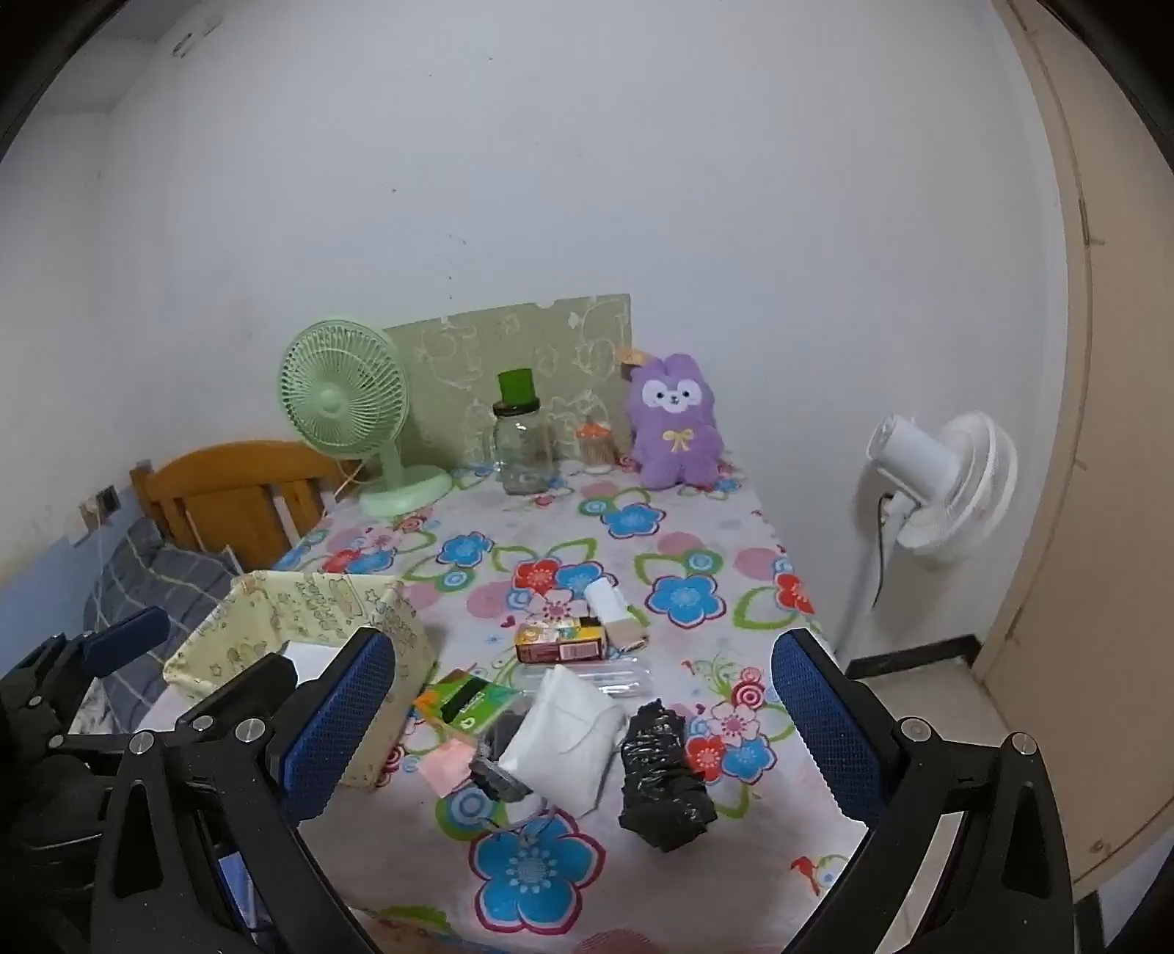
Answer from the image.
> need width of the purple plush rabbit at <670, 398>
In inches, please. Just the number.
4.9
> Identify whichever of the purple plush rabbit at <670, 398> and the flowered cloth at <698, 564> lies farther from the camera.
purple plush rabbit
